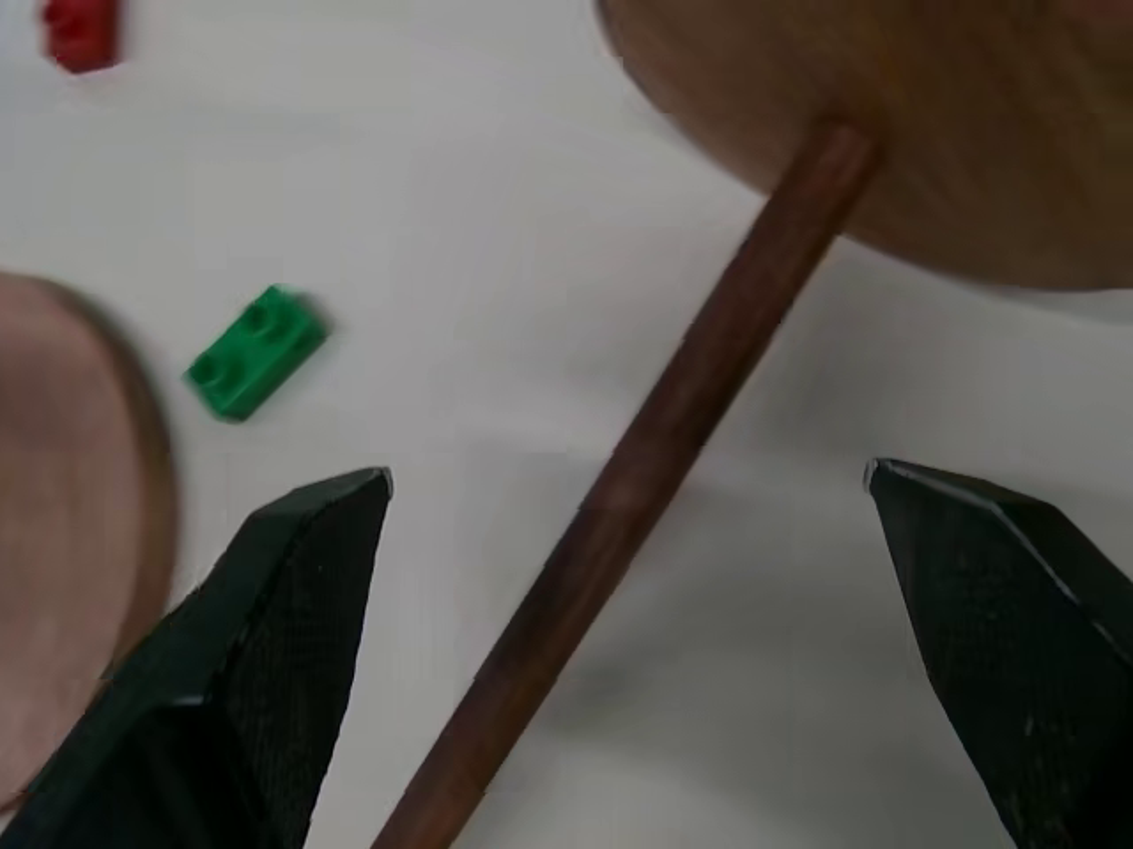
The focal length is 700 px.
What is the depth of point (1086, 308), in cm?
13.2
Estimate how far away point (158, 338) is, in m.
0.186
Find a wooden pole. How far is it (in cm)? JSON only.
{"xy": [804, 216], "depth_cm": 11.1}
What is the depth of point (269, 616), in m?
0.062
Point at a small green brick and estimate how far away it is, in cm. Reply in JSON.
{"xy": [273, 336], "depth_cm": 17.0}
